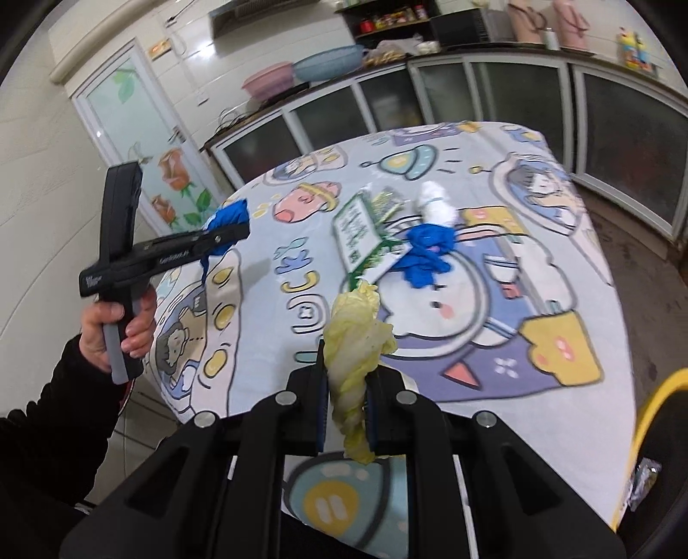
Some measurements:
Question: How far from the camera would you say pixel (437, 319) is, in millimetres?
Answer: About 242mm.

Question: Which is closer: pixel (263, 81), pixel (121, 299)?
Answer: Pixel (121, 299).

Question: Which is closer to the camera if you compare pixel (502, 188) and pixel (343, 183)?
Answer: Pixel (502, 188).

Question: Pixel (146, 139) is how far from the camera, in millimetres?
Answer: About 1392mm.

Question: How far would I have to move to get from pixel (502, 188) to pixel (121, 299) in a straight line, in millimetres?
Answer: About 495mm.

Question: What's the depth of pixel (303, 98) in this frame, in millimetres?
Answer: About 1243mm.

